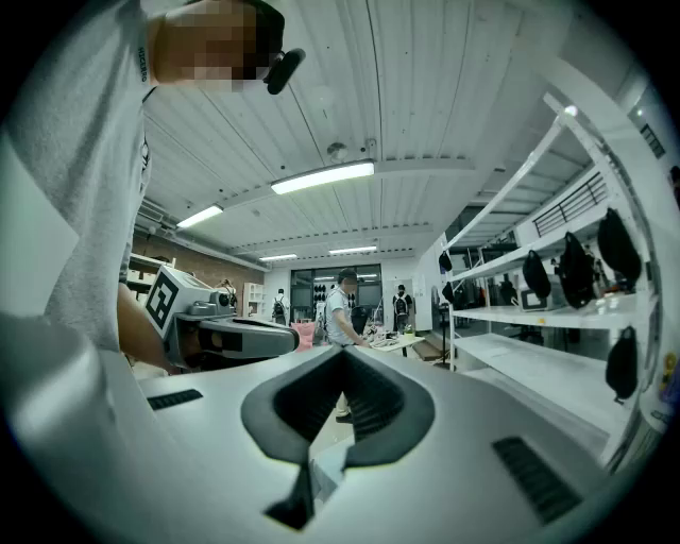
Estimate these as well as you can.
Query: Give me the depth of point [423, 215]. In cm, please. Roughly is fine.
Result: 300
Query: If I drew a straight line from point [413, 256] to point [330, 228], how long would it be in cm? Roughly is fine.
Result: 292
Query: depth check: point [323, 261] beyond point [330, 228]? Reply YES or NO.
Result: YES.
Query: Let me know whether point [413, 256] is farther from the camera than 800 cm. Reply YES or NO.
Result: NO.
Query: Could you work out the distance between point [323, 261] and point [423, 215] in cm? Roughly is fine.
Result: 327
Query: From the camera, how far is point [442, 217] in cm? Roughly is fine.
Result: 287
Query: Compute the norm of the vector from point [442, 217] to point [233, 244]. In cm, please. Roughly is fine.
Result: 536
